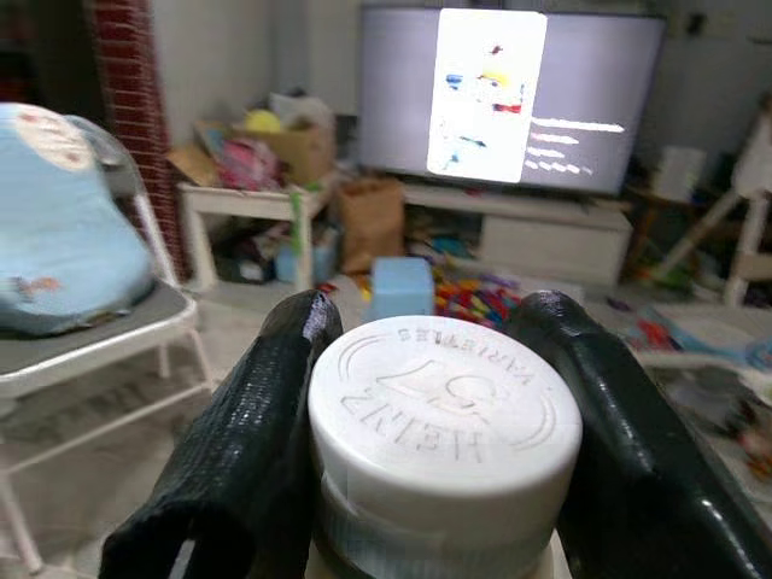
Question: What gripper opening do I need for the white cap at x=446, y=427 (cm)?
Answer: 3.4 centimetres.

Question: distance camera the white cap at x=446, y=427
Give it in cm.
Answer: 6.1 centimetres.

